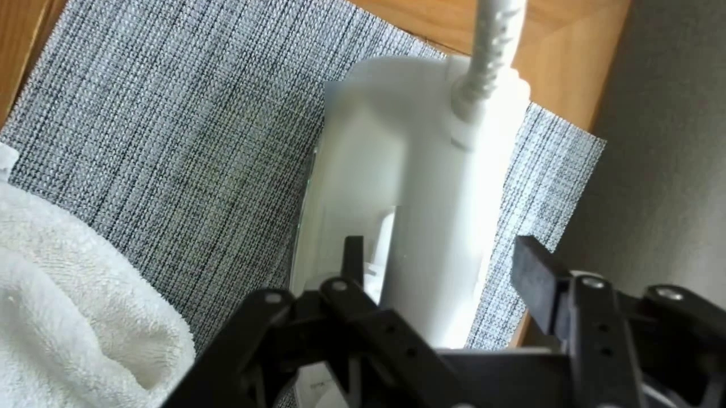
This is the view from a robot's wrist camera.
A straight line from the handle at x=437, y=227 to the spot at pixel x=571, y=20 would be 20.7 cm long.
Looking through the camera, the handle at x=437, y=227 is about 13.0 cm away.
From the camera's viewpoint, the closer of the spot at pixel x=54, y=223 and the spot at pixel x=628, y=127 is the spot at pixel x=54, y=223.
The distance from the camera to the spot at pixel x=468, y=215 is 12.8 cm.
